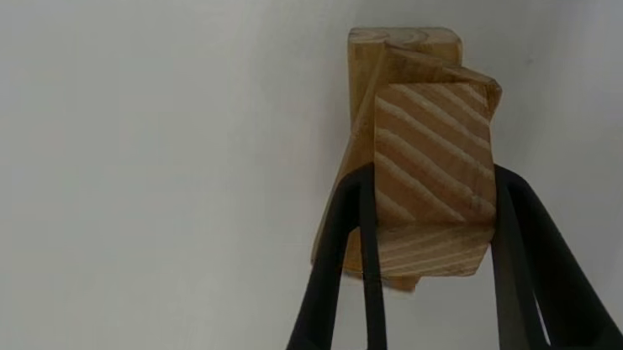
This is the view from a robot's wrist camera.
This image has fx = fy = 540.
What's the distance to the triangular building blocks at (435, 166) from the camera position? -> Around 11.0 centimetres
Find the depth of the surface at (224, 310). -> Around 20.2 centimetres
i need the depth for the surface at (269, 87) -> Around 16.7 centimetres
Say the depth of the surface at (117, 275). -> Around 20.1 centimetres
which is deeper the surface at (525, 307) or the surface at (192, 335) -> The surface at (192, 335)
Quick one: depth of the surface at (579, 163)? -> Around 16.3 centimetres
